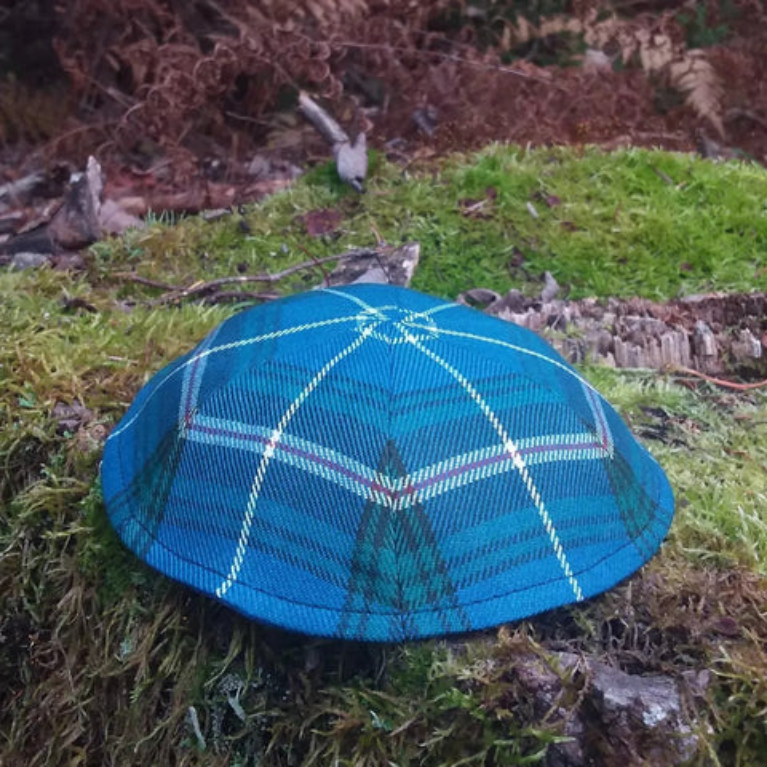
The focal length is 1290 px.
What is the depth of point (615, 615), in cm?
40.6
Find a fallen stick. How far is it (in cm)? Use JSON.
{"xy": [234, 280], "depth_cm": 60.2}
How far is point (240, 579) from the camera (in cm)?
39.3
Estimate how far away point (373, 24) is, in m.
0.808
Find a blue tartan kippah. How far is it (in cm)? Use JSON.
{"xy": [381, 472], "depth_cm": 39.2}
